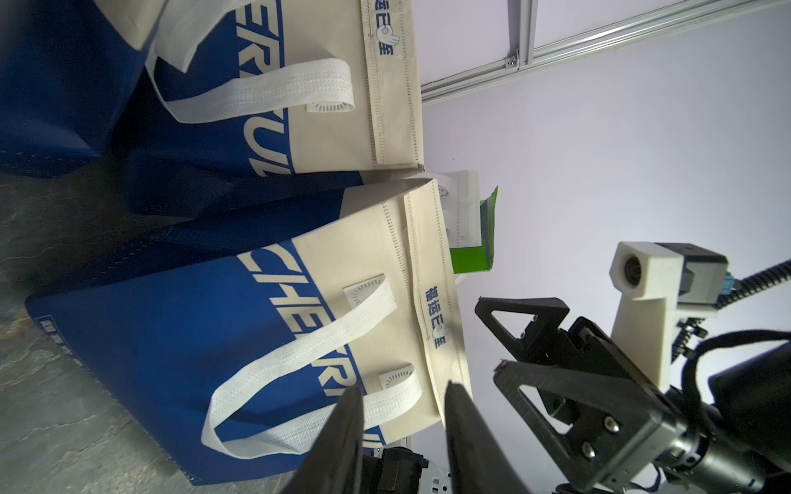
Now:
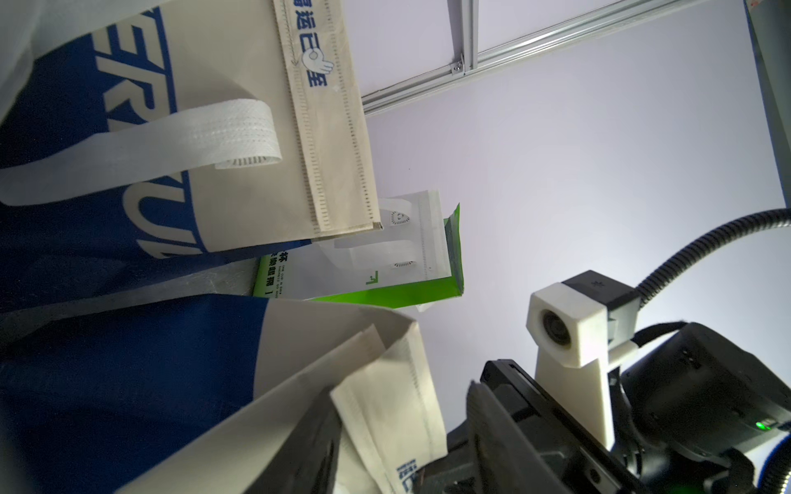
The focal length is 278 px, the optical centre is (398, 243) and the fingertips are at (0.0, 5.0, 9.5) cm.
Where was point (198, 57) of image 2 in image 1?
[302, 29]
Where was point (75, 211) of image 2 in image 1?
[214, 132]
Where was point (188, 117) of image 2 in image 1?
[293, 69]
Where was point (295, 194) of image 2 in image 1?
[361, 136]
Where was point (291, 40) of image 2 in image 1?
[370, 18]
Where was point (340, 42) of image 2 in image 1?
[407, 21]
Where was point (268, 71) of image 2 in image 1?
[350, 42]
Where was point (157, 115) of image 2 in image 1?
[271, 69]
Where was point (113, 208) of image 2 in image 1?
[237, 132]
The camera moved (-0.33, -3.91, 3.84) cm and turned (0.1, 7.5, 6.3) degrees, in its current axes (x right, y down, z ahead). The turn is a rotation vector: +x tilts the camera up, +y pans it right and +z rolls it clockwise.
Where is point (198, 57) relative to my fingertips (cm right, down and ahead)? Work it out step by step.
Same point in image 1: (302, 29)
Lens distortion: small
Without the rotation = (302, 29) rotated by (-0.1, -7.5, -6.3) degrees = (234, 31)
Shift in x = 234 - 198 = 36 px
Pixels from centre = 234 - 398 = -164 px
Depth = (focal length * move right - pixels from centre * move ahead) / shift = (278 * (-0.33) - (-164) * 3.84) / 36 = (-91.74 - (-629.76)) / 36 = 538.02 / 36 = 14.9 cm
Right of the camera: about -10.7 cm
Down from the camera: about -9.4 cm
Offset = (right, down, depth) - fingertips = (-10.7, -9.4, 14.9) - (0.0, 5.0, 9.5) = (-10.7, -14.4, 5.4) cm
Between the fingers? no
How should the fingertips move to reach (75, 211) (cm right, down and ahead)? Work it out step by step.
Same point in image 1: (214, 132)
Lens distortion: small
Without the rotation = (214, 132) rotated by (-0.1, -7.5, -6.3) degrees = (144, 146)
Shift in x = 144 - 75 = 69 px
Pixels from centre = 144 - 398 = -254 px
Depth = (focal length * move right - pixels from centre * move ahead) / shift = (278 * (-0.33) - (-254) * 3.84) / 69 = (-91.74 - (-975.36)) / 69 = 883.62 / 69 = 12.8 cm
Right of the camera = (x - centre x) * depth / focal length = (75 - 398) * 12.8 / 278 = -14.9 cm
Down from the camera = (y - centre y) * depth / focal length = (211 - 243) * 12.8 / 278 = -1.5 cm
Offset = (right, down, depth) - fingertips = (-14.9, -1.5, 12.8) - (0.0, 5.0, 9.5) = (-14.9, -6.5, 3.3) cm
Between the fingers? no
